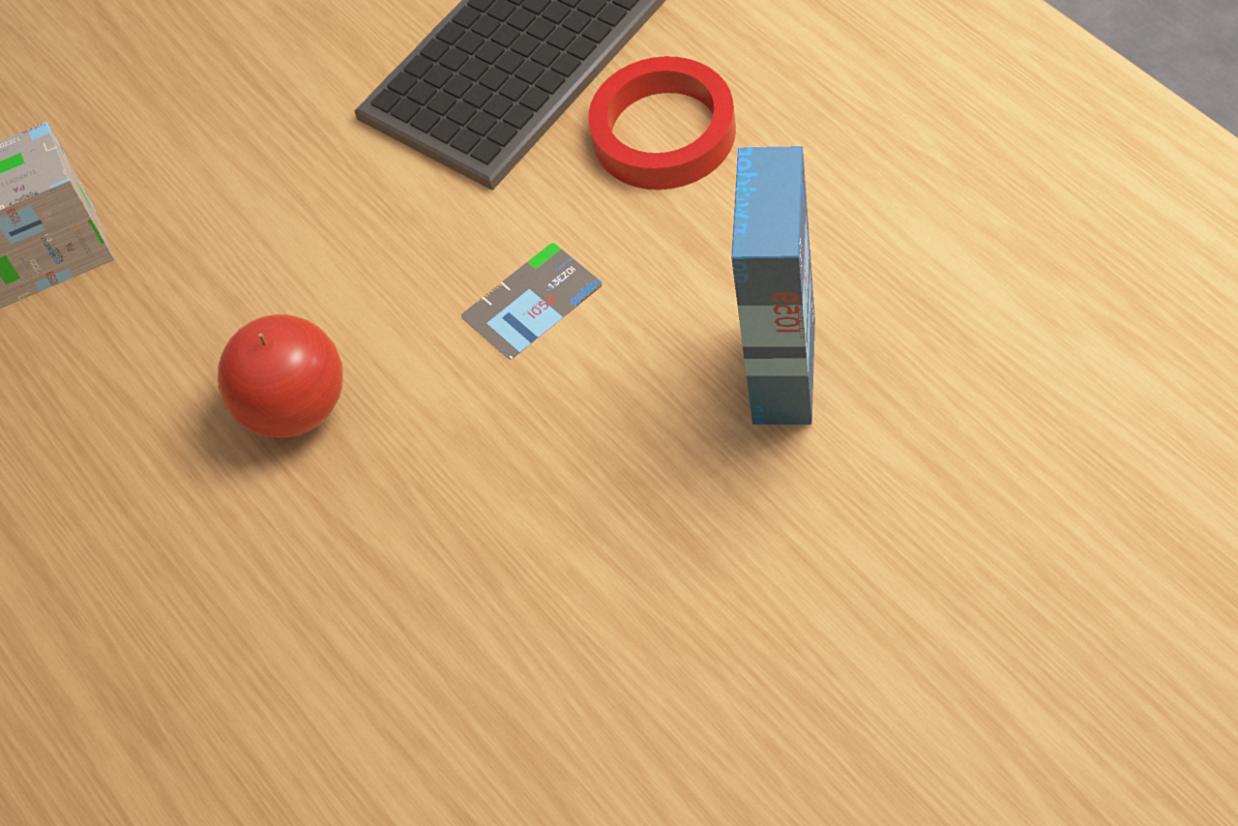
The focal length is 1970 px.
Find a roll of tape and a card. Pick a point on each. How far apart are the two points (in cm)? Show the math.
Roll of tape: at (673, 162), depth ≈ 136.9 cm
Card: at (531, 300), depth ≈ 134.9 cm
Offset in the image plane ≈ 13.8 cm
Depth offset = 136.9 - 134.9 = 2.0 cm
Total distance = √(offset in the image plane² + depth offset²) = √(13.8² + 2.0²) = 13.9 cm
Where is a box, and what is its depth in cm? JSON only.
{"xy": [775, 283], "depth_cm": 114.2}
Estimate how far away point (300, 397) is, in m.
1.26
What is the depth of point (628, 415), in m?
1.29
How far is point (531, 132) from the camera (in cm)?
141.4
